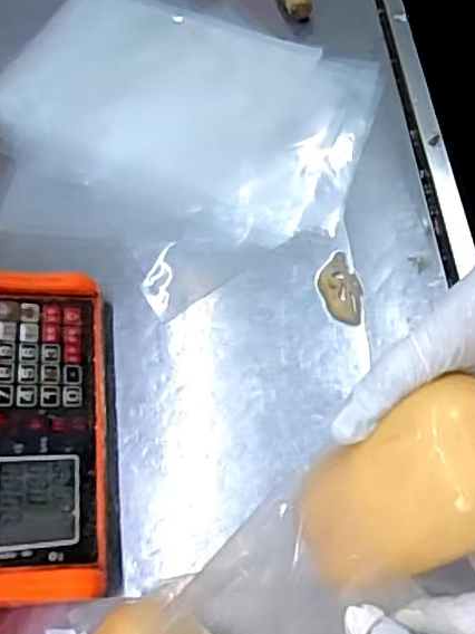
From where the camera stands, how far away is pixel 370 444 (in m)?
0.31

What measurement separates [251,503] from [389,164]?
315 mm

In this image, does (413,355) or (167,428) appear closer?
(413,355)

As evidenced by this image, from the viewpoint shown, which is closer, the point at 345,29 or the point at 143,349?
the point at 143,349

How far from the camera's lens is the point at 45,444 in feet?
1.65

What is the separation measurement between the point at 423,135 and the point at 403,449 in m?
0.37

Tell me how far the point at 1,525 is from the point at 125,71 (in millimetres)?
423

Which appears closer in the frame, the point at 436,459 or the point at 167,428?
the point at 436,459

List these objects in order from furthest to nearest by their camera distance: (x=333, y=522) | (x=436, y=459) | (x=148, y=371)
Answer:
(x=148, y=371), (x=333, y=522), (x=436, y=459)

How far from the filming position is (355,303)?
0.55 metres

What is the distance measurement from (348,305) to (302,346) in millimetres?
51

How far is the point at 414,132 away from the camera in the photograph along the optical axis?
0.60 m

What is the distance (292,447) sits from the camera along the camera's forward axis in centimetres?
51.9

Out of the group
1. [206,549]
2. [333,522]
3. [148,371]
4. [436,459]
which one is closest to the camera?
[436,459]

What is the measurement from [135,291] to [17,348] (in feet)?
0.36

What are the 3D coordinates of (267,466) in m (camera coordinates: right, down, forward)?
(0.025, 0.108, 0.516)

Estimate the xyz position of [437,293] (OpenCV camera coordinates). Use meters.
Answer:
(0.168, -0.021, 0.540)

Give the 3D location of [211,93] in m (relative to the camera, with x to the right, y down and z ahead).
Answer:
(-0.025, -0.225, 0.652)

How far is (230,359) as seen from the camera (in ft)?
1.82

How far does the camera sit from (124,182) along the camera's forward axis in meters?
0.63

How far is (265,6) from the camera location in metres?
0.71

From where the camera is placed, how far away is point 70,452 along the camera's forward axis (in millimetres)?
507

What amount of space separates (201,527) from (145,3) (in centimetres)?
53.2
